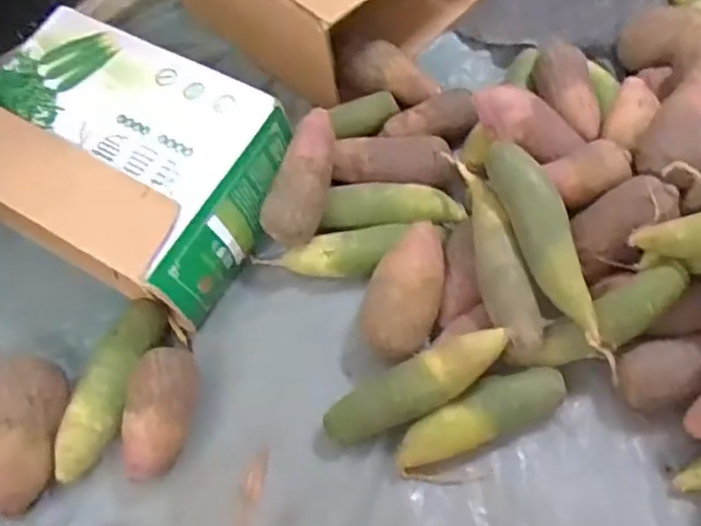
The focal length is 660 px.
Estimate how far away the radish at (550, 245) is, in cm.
69.6
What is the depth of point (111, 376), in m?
0.723
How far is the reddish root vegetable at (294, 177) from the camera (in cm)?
78.0
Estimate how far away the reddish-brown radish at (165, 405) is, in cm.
71.2
